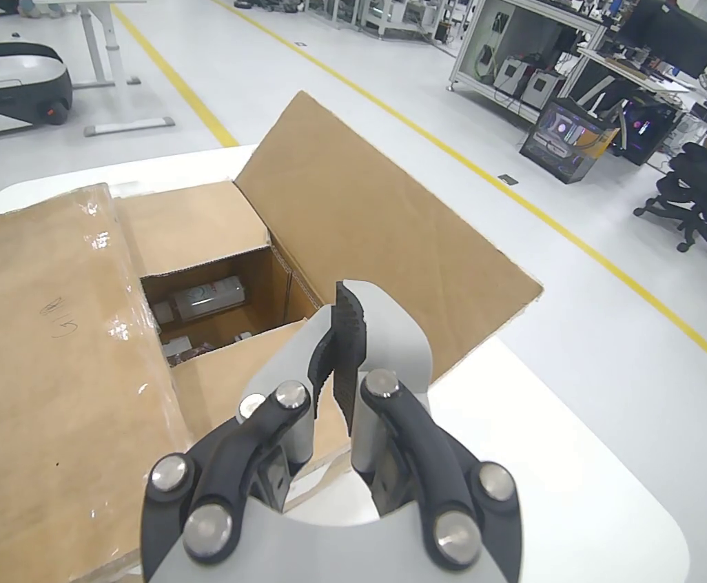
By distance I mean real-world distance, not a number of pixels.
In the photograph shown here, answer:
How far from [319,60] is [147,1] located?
6.713 feet

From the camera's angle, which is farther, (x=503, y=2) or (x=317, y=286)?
(x=503, y=2)

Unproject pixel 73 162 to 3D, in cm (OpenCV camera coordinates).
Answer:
(-136.0, -62.7, 150.4)

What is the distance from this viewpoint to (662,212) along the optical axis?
2.316 metres

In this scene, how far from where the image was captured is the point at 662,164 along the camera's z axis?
10.765 feet

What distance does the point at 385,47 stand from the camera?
404.7cm

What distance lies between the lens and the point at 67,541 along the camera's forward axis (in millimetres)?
138

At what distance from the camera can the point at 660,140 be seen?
298.3cm

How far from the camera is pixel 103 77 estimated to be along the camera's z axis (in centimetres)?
207.3

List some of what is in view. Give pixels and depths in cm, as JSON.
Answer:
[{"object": "taped brown cardboard box", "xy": [48, 341], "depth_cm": 20.2}]

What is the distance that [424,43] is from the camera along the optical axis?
456.3 cm

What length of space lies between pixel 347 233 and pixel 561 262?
72.53 inches

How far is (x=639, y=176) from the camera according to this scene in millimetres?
2905

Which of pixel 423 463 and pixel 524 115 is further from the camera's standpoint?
pixel 524 115

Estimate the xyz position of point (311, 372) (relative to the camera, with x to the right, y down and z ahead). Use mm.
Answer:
(-14, 24, 96)

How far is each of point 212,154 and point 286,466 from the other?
750mm

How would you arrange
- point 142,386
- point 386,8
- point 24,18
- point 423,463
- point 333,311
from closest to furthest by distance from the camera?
point 423,463
point 333,311
point 142,386
point 24,18
point 386,8

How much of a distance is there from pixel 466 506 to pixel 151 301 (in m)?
0.404
